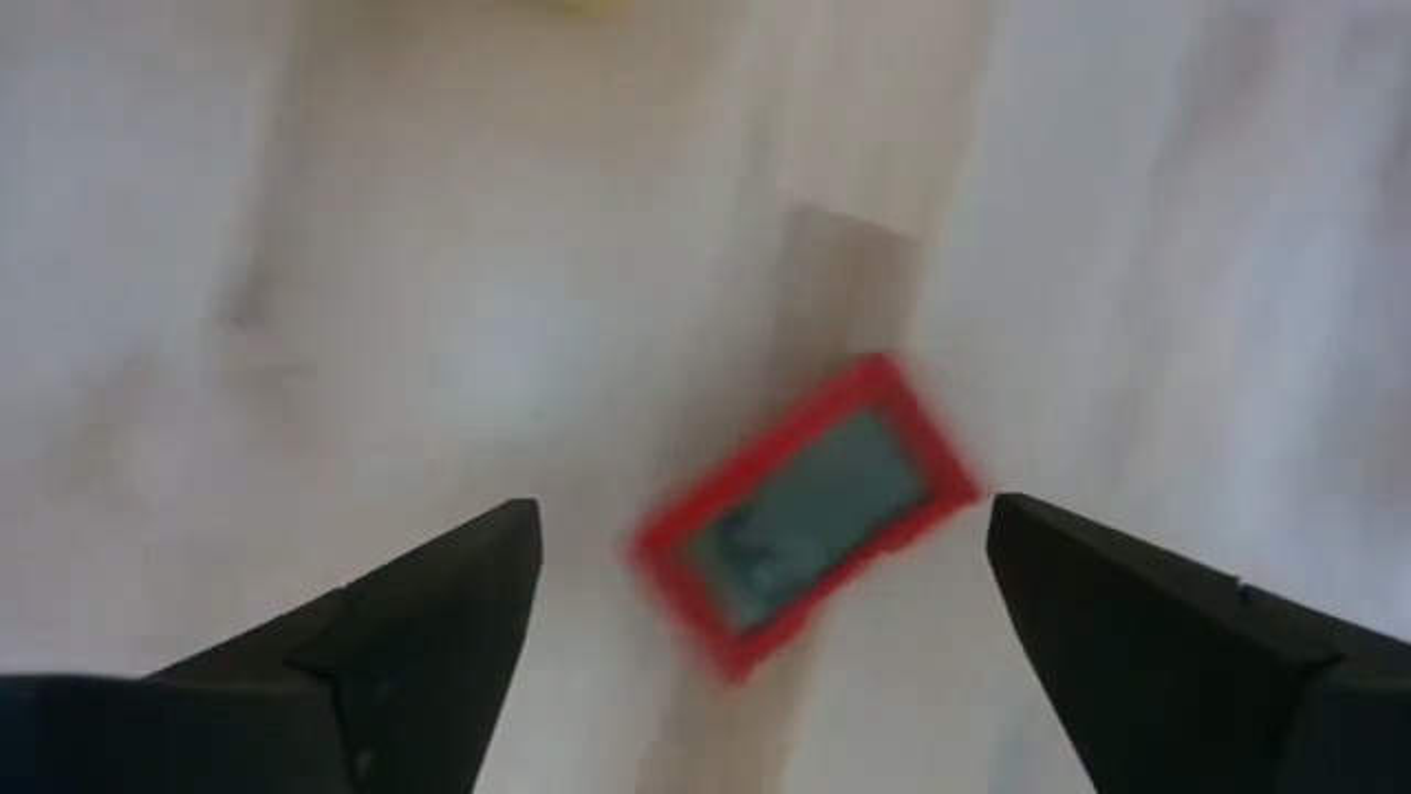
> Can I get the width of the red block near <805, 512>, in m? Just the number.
0.036
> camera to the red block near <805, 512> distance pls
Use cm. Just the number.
14.8
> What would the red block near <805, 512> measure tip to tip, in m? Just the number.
0.067
